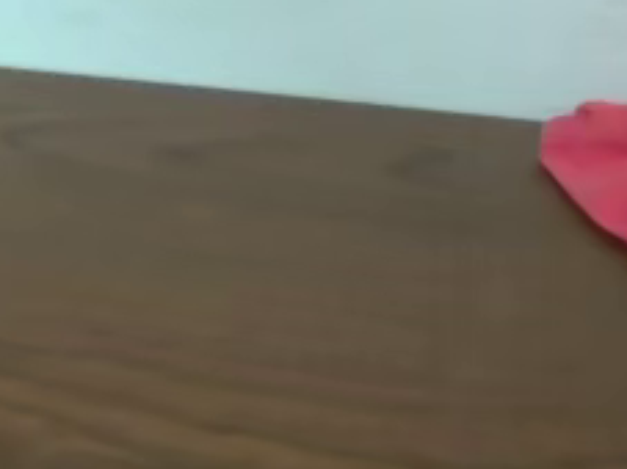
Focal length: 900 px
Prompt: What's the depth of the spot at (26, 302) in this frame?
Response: 40.3 centimetres

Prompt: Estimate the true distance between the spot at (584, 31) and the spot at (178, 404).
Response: 37.5 centimetres

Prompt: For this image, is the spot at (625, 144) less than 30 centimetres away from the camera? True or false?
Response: False

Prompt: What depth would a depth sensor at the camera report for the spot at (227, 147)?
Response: 55.6 centimetres

